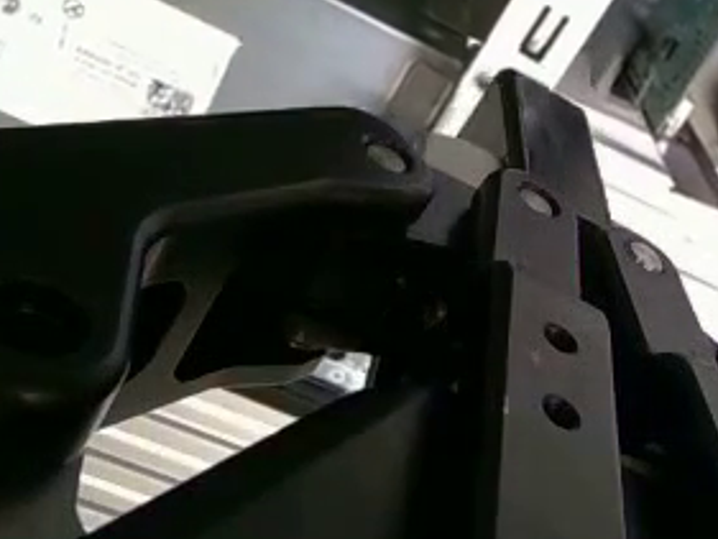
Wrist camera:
more distant of the spot at column 307, row 289 / the spot at column 157, row 6 = spot at column 157, row 6
more distant of the spot at column 476, row 203 / the spot at column 609, row 476 = spot at column 476, row 203
more distant of the spot at column 364, row 501 / the spot at column 269, row 187 = spot at column 269, row 187
lens-to-spot at column 338, row 269 distance (cm) = 11
